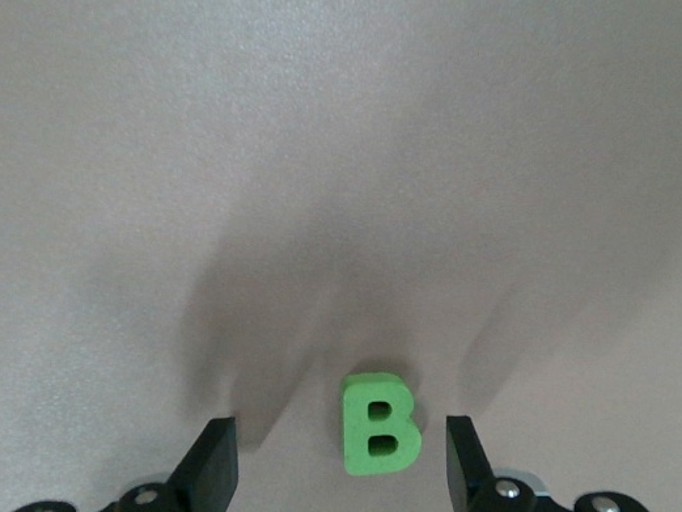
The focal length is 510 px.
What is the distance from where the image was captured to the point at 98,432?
161 millimetres

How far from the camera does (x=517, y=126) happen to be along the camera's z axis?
0.154 meters

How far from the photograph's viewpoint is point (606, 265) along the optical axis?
6.51 inches

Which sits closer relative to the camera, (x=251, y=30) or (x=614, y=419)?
(x=251, y=30)

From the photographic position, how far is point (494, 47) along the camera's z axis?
0.491 feet

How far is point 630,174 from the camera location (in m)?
0.160

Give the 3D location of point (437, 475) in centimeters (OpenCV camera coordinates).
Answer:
(3.4, 7.6, 17.4)

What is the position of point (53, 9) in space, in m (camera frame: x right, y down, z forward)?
(-0.077, -0.066, 0.139)

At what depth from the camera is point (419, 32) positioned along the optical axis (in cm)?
14.7

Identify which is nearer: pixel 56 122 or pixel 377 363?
pixel 56 122

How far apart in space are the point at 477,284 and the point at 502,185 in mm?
33

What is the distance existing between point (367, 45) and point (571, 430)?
0.147 metres

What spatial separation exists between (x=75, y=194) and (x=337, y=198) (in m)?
0.074

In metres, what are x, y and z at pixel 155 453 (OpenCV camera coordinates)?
(-0.058, 0.062, 0.163)

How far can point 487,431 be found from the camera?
0.567 feet

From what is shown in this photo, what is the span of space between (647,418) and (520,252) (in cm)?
8.3

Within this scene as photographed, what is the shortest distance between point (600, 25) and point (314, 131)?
0.311 ft

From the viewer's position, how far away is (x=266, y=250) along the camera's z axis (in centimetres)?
15.5

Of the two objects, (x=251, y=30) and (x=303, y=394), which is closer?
(x=251, y=30)

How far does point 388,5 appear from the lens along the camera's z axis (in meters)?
0.145

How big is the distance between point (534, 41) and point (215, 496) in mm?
160
